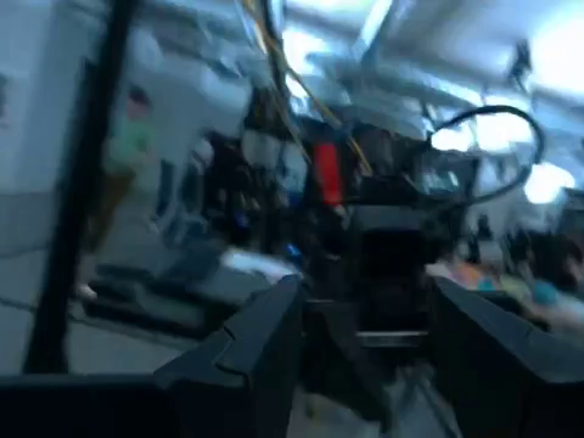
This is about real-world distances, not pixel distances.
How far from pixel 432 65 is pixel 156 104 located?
2905mm

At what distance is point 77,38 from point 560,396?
5701 mm

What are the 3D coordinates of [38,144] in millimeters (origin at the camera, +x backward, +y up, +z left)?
(-4665, 846, 2858)

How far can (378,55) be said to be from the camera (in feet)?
12.68

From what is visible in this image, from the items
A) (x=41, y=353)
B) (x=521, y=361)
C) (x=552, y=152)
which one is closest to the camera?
(x=521, y=361)

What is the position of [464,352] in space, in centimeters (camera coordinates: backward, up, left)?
(-7.7, -2.7, -3.5)

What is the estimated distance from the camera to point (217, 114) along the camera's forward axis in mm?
4490

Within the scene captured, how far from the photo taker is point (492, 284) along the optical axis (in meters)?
2.06

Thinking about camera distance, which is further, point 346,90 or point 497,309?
point 346,90

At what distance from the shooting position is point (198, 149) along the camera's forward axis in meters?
4.32

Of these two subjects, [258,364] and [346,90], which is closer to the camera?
[258,364]

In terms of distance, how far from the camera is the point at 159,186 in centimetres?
409.1

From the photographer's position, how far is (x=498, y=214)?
4126mm

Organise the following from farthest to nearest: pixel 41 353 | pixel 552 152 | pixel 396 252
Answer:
pixel 552 152 → pixel 41 353 → pixel 396 252

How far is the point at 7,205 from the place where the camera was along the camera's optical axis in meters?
4.44

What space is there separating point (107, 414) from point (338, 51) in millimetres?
4298

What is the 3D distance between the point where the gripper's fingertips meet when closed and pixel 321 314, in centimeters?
13.8

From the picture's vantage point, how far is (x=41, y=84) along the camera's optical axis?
459.6cm

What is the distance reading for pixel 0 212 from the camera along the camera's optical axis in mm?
4159

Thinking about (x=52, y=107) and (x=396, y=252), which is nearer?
(x=396, y=252)

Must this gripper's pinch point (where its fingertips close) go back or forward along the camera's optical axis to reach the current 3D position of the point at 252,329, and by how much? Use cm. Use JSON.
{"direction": "back", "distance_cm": 3.6}

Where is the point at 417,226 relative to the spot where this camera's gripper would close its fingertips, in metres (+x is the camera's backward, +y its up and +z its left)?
(-0.154, 0.014, -0.066)

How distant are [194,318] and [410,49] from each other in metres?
3.50

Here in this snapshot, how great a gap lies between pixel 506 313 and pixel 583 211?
4.94m

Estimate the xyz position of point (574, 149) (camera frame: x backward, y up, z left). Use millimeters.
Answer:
(-3898, 742, -2988)

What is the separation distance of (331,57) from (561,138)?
2512mm

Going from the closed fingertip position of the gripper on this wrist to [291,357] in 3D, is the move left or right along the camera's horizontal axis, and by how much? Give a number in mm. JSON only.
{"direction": "left", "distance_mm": 20}
